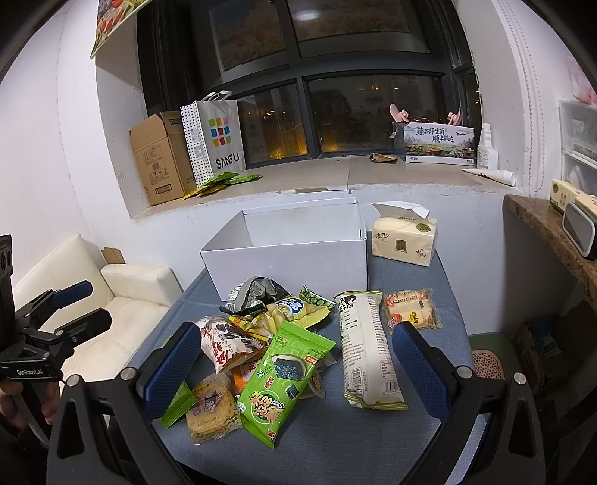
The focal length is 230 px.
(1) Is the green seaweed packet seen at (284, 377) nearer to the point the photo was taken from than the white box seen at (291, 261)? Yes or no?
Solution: Yes.
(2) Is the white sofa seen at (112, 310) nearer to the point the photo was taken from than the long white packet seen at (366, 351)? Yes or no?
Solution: No.
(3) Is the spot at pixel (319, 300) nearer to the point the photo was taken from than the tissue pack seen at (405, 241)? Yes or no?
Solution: Yes.
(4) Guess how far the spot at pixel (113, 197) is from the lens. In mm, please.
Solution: About 784 millimeters.
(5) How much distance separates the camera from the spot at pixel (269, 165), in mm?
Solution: Approximately 1115 millimeters.
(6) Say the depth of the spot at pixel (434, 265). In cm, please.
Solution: That's 41.9 centimeters.
